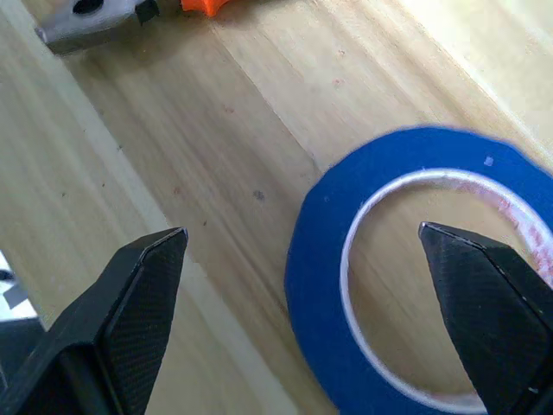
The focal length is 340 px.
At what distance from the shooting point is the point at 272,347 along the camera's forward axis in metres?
0.122

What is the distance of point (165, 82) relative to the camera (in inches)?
5.83

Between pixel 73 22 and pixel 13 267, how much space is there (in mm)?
97

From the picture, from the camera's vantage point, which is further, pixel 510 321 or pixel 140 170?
pixel 140 170

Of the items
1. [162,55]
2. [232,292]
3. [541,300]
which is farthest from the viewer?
[162,55]

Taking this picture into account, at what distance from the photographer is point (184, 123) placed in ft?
0.474

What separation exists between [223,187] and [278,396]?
8.0cm

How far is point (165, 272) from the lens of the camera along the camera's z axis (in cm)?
8.5

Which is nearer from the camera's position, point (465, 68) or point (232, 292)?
point (232, 292)

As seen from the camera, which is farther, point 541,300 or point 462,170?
point 462,170

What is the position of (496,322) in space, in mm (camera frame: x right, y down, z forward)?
(46, 24, 69)

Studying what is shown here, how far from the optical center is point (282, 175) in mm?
140

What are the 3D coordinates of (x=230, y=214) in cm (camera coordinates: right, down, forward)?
(-1.6, 0.3, 13.5)

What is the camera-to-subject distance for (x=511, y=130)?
148 millimetres

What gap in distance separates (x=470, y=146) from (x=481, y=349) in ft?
0.323

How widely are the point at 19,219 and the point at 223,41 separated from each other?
0.112 meters

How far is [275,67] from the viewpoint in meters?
0.151

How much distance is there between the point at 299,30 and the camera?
0.155 metres

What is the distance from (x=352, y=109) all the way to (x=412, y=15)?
61mm

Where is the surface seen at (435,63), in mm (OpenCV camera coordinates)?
(76, -66, 156)

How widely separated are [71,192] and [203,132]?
58 mm

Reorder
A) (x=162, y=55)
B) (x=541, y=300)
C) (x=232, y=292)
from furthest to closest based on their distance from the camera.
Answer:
(x=162, y=55)
(x=232, y=292)
(x=541, y=300)

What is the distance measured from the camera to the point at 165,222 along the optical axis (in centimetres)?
13.4
